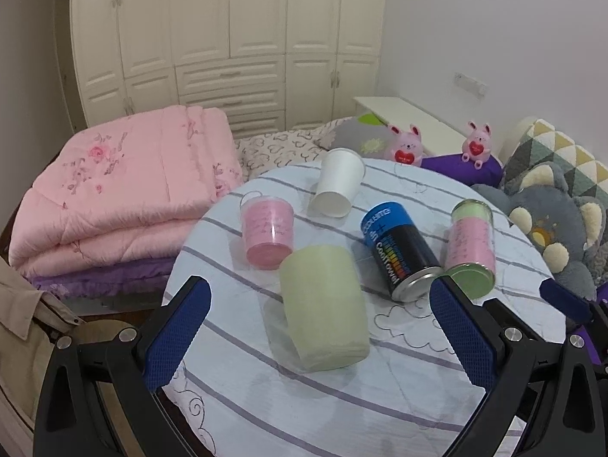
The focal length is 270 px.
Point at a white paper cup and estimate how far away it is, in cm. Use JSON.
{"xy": [338, 183], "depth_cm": 36.0}
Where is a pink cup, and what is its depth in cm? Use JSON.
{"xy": [267, 230], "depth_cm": 28.5}
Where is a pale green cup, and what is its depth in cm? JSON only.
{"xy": [321, 312], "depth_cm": 20.3}
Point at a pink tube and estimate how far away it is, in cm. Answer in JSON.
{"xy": [471, 247], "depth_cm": 26.3}
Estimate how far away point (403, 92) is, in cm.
174.7
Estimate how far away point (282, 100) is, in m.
1.859
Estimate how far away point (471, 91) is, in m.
1.182
